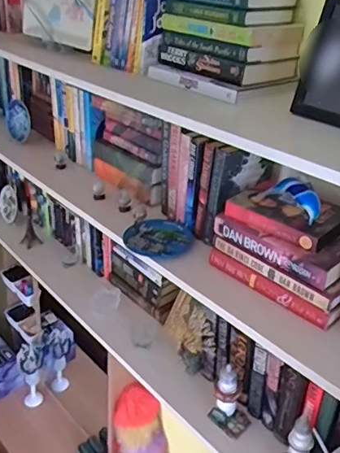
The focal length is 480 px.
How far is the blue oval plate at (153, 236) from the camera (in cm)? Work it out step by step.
Edges: (123, 233), (192, 244)
True size ~ 14.4 cm
Apparent size = sqrt((192 - 123)**2 + (244 - 233)**2) = 70 px
Distance from the camera = focal length * true size / apparent size = 480 * 14.4 / 70 = 98.7 cm
